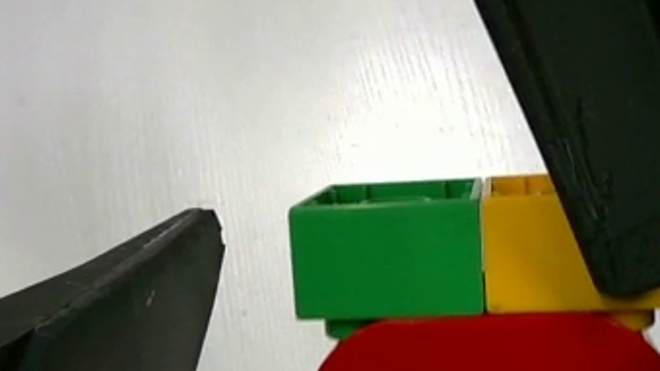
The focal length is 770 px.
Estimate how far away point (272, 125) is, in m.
0.401
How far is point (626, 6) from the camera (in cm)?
10.6
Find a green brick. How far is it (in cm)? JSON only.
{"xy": [379, 249], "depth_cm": 12.7}
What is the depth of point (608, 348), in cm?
12.5
